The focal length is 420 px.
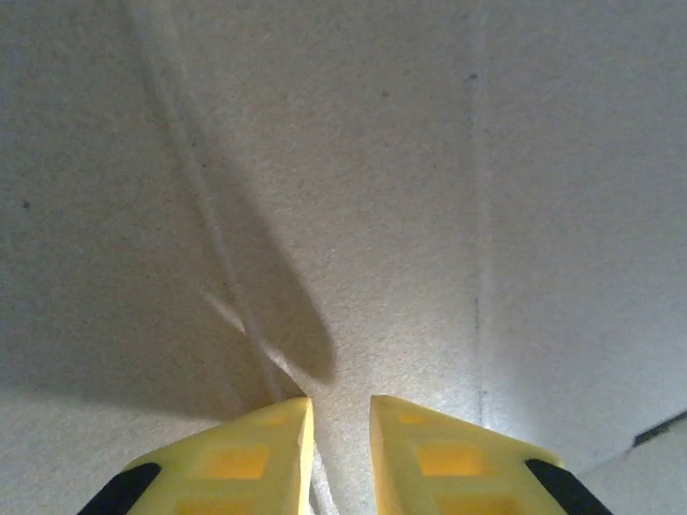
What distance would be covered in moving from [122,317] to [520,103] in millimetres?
83

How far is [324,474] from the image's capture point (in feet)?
0.35

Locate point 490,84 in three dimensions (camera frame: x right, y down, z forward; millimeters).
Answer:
(28, -32, 76)

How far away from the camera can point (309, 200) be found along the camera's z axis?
0.07 meters

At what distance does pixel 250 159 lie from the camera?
0.07 m

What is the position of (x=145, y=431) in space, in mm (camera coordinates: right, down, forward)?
(-39, 35, 84)

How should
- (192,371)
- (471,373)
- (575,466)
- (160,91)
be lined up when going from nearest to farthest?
(160,91)
(192,371)
(471,373)
(575,466)

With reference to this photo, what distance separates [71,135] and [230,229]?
27 millimetres

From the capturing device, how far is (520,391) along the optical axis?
11.7cm

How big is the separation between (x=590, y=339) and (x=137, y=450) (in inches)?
4.65

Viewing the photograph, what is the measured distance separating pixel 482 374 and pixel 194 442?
0.07m

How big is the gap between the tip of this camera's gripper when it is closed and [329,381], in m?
0.008

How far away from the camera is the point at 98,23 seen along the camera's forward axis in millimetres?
55

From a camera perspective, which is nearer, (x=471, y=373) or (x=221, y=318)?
(x=221, y=318)

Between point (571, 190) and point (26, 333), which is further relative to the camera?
point (571, 190)

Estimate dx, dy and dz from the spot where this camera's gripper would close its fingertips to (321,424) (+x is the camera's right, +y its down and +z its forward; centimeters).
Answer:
(-0.5, 0.4, 0.6)

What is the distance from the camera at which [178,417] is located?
8.5cm

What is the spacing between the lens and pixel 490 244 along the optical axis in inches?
3.62

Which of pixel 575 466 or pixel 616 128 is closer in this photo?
pixel 616 128

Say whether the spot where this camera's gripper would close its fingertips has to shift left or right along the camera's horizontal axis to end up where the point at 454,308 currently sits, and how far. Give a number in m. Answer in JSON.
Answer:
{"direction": "right", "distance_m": 0.026}

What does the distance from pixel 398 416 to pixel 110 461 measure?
0.193 ft

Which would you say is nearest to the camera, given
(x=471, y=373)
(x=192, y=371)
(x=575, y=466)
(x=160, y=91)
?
(x=160, y=91)

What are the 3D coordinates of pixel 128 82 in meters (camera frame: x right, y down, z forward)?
(-0.030, -0.025, 0.059)

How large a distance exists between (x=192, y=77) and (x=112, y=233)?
0.03 metres

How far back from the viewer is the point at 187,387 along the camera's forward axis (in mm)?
83

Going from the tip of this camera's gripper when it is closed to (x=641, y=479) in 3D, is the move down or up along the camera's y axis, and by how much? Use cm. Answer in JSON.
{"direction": "down", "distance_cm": 5.3}

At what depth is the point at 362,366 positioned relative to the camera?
95 mm
